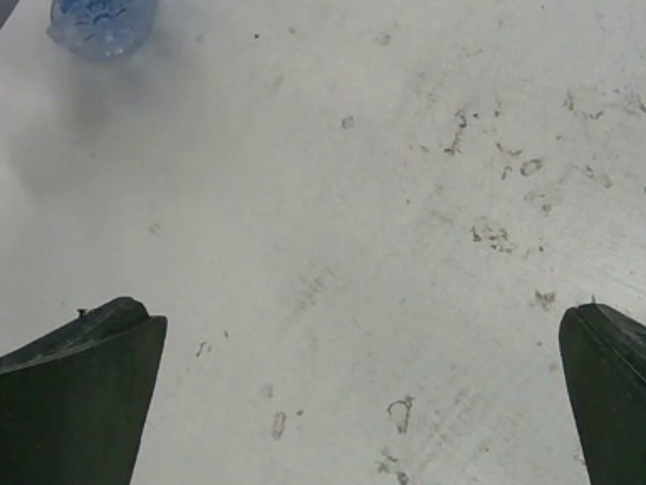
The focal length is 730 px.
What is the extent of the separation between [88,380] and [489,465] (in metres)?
0.186

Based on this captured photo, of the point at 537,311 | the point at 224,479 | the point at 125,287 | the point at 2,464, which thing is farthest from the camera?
the point at 125,287

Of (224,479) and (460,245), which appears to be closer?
(460,245)

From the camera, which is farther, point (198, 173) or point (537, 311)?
point (198, 173)

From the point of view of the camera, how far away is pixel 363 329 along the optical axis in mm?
312

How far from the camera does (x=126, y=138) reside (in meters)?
0.448

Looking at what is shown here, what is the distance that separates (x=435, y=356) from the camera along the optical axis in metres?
0.289

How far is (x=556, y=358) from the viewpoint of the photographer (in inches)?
10.29

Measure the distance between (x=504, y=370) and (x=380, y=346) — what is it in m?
0.055

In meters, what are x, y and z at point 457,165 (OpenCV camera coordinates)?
(0.058, -0.033, 0.311)

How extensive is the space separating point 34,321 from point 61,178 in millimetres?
93

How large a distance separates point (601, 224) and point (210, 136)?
8.78 inches

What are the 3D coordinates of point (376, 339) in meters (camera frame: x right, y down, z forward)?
(0.023, 0.041, 0.306)

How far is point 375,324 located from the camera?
1.014 feet

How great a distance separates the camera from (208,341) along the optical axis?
358 millimetres

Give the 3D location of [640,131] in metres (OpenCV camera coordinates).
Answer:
(0.122, -0.042, 0.270)

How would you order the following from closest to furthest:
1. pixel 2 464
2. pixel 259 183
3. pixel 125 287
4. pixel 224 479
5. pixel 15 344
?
pixel 2 464 → pixel 224 479 → pixel 259 183 → pixel 125 287 → pixel 15 344

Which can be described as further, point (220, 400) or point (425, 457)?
point (220, 400)

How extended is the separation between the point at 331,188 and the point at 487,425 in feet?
0.441

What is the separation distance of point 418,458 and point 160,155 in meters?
0.237

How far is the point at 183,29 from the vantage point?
1.482 feet

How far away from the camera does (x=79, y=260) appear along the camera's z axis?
43.5 centimetres

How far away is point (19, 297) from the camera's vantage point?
1.495ft
